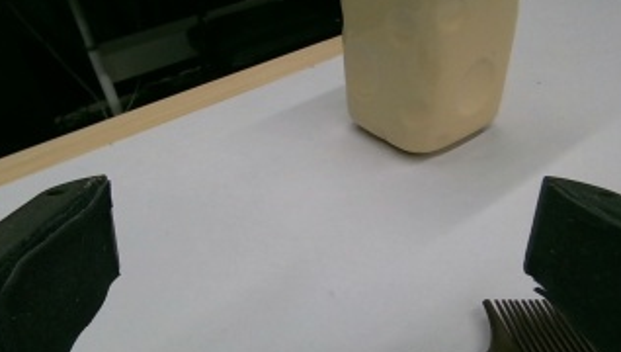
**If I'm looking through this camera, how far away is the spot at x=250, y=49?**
113.4 cm

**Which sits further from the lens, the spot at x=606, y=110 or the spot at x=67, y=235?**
the spot at x=606, y=110

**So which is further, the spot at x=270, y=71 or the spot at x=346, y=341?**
the spot at x=270, y=71

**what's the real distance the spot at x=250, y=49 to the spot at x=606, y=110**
95.6 cm

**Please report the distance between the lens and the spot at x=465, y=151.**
27.4 cm

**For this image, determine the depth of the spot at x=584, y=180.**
24.1 cm

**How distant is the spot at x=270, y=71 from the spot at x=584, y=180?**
32.3 cm

